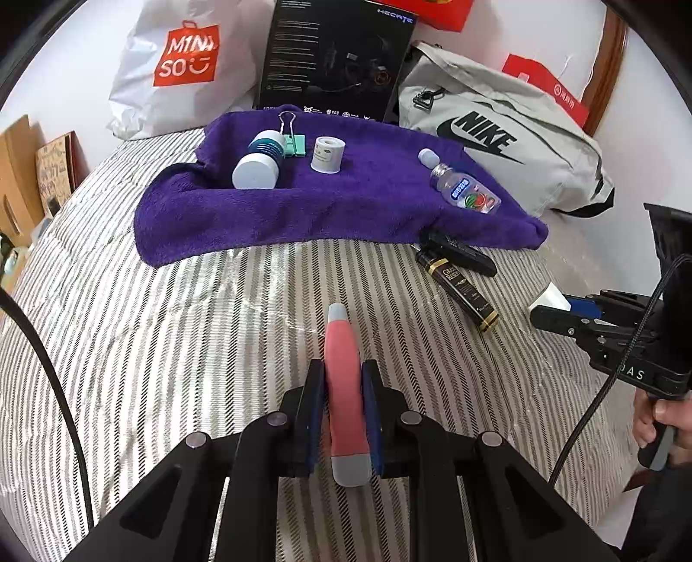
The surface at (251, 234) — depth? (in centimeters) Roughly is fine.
16
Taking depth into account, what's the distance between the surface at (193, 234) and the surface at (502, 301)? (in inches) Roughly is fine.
9
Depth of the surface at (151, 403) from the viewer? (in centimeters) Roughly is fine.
10
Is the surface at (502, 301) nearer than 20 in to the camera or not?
Yes
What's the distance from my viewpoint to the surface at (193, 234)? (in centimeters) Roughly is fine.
15
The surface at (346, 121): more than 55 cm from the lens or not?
No
